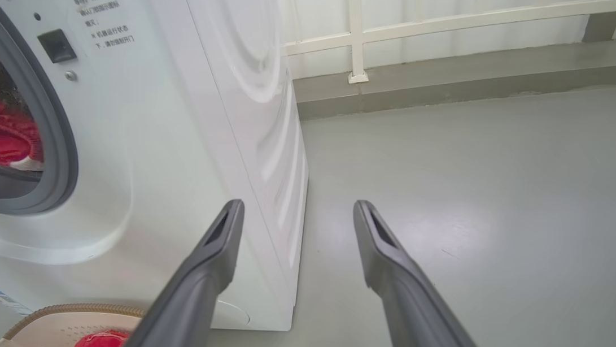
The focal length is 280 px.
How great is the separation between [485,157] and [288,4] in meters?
0.768

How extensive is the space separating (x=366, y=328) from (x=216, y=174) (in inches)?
14.59

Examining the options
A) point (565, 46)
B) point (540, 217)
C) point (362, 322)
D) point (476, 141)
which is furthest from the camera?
point (565, 46)

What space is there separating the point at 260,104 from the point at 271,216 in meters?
0.151

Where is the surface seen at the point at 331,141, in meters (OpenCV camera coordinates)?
(0.075, -0.102, 0.893)

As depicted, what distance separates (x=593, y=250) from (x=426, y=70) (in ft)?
2.406

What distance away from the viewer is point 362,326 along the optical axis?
460 millimetres

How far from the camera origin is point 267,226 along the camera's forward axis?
1.174 feet

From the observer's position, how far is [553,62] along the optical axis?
90.9cm

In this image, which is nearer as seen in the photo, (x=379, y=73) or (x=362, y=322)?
(x=362, y=322)

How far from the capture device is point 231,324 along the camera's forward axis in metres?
0.434

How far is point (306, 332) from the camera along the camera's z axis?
18.27 inches

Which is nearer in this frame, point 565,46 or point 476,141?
point 476,141

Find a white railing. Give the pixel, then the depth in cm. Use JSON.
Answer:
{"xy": [438, 25], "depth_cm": 90.6}

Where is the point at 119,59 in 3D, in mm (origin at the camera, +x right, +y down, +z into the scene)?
(-129, -78, 176)

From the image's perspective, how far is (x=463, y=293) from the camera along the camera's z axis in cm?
47.7

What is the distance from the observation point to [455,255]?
0.533 metres

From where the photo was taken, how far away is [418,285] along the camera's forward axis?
0.070m
